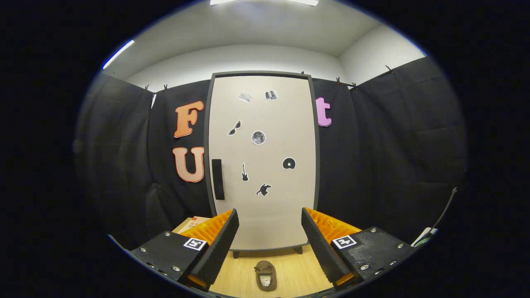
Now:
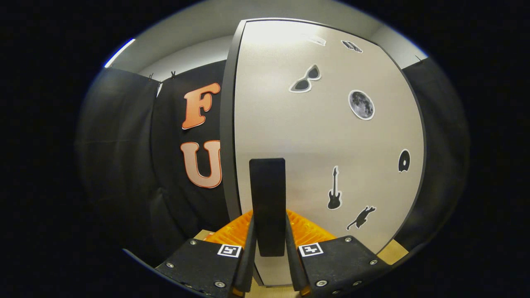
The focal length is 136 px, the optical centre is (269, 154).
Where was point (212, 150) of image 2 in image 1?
[197, 154]
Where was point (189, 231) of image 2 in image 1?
[176, 220]
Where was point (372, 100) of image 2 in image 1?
[265, 134]
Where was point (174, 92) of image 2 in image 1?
[167, 104]
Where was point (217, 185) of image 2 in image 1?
[200, 179]
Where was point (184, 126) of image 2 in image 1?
[175, 135]
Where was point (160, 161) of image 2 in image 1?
[155, 161]
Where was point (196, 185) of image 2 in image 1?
[184, 180]
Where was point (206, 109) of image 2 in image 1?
[193, 123]
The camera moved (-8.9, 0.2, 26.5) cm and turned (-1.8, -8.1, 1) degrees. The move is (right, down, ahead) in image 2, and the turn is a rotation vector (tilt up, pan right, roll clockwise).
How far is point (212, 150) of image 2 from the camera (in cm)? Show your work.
In image 1: (197, 154)
Lens distortion: too large to triangulate
Estimated depth: about 66.4 cm
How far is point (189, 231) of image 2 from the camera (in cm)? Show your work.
In image 1: (176, 220)
Lens distortion: too large to triangulate
Estimated depth: about 68.3 cm
